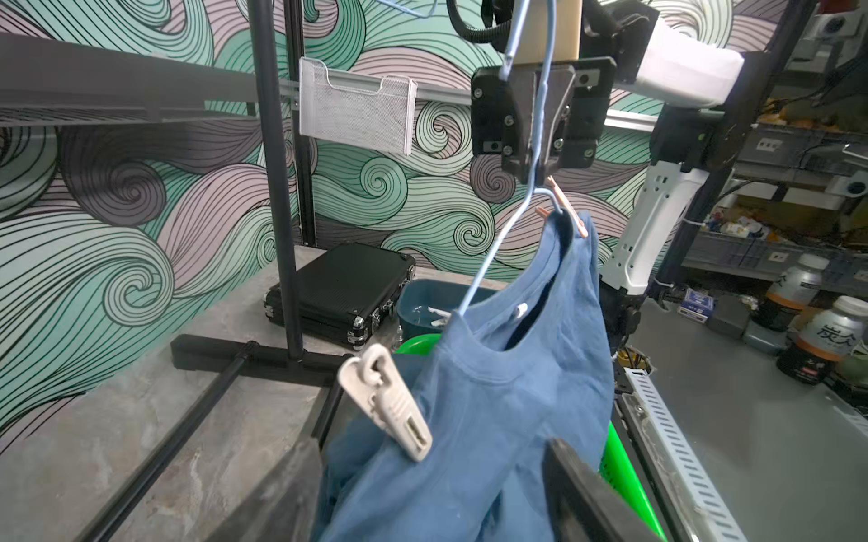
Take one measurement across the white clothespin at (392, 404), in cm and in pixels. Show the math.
Real span ≈ 1.8 cm
Edge pixels: (371, 418), (410, 393)
Span in pixels = √((410 − 371)² + (418 − 393)²) = 46 px
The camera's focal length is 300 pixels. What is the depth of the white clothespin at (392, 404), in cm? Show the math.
Depth = focal length × real span / span in pixels = 300 × 1.8 / 46 = 11.7 cm
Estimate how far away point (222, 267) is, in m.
0.656
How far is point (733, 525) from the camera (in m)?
0.359
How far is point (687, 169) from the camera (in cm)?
42.7
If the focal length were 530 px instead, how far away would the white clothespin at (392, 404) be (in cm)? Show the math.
Depth = focal length × real span / span in pixels = 530 × 1.8 / 46 = 20.7 cm
